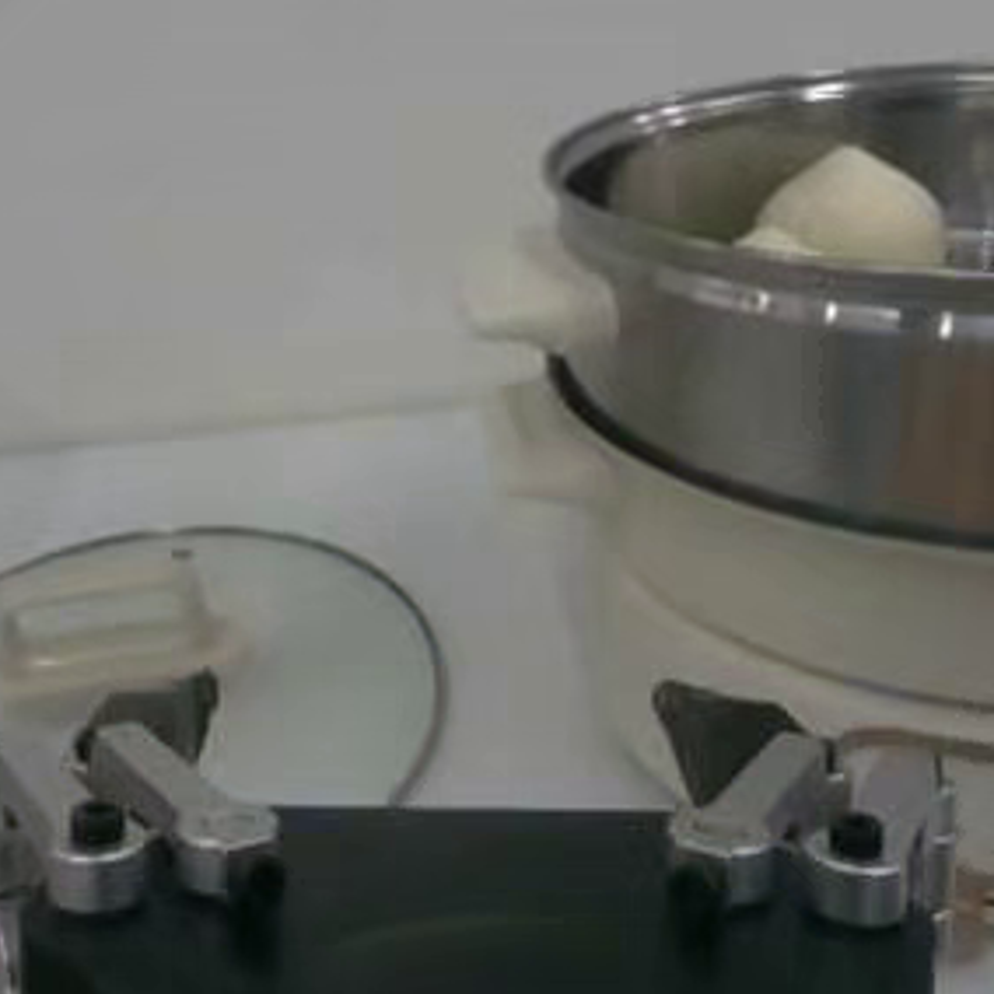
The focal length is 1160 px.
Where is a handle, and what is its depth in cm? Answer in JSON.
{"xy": [540, 302], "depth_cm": 35.1}
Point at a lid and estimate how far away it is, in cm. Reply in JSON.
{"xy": [127, 610], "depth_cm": 49.9}
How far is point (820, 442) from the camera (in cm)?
30.1
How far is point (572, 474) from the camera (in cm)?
37.9
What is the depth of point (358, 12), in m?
0.640
